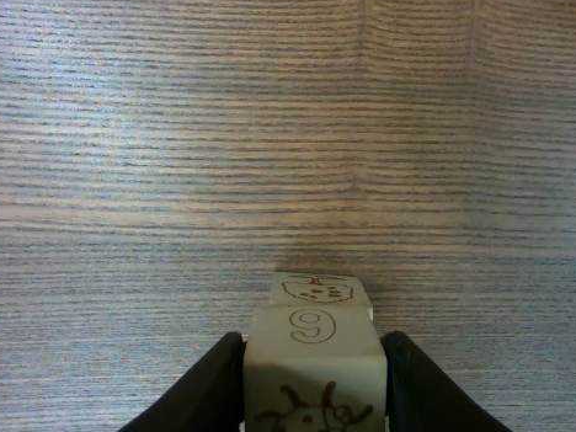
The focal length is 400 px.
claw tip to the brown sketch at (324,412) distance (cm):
1.5
